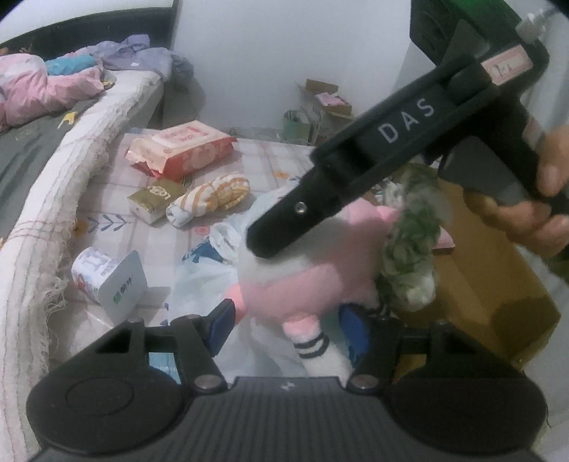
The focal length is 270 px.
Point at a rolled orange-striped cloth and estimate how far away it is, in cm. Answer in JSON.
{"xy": [210, 197], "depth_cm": 33.9}
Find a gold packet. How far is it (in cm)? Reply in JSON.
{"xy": [157, 195], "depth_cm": 32.6}
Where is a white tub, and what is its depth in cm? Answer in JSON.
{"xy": [110, 281], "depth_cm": 19.3}
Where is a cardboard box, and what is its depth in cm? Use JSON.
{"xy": [498, 284], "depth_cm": 34.2}
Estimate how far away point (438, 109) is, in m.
0.07
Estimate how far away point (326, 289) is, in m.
0.13
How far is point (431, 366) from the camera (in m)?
0.06
